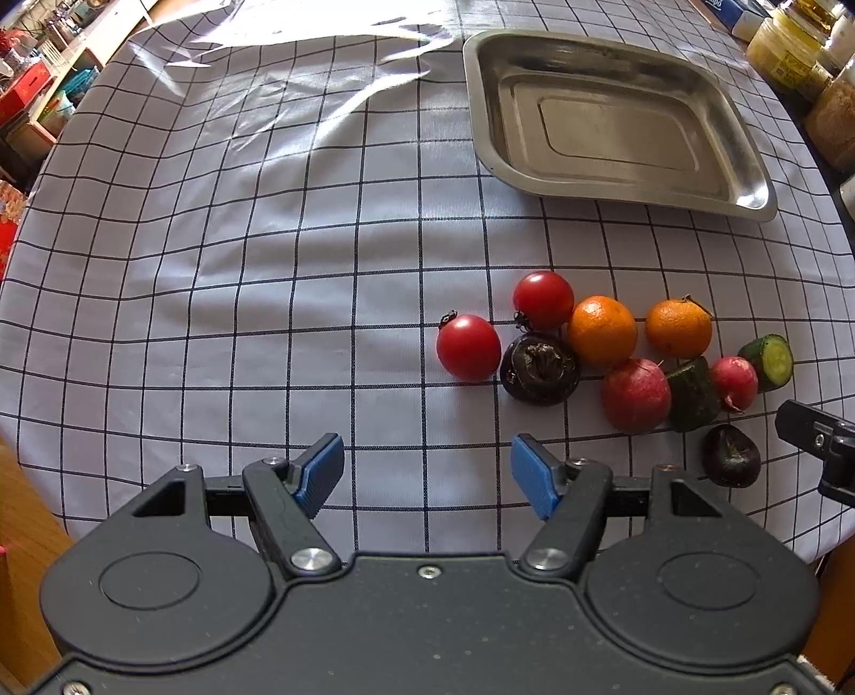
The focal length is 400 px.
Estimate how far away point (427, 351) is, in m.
0.23
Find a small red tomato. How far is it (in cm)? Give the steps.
Pixel: (467, 341)
Endpoints: (436, 341), (501, 354)
Apparent span = √((501 - 436)² + (354 - 341)²) = 66 px
Real span ≈ 3.5 cm
Depth = focal length × real span / apparent span = 400 × 3.5 / 66 = 21.2 cm
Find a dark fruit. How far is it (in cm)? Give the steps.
Pixel: (538, 372)
Endpoints: (501, 359), (578, 379)
Apparent span = √((578 - 501)² + (379 - 359)²) = 80 px
Real span ≈ 4.3 cm
Depth = focal length × real span / apparent span = 400 × 4.3 / 80 = 21.5 cm
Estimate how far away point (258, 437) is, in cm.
22.6
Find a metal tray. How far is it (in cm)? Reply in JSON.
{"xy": [571, 116], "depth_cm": 26.8}
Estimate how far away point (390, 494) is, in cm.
21.6
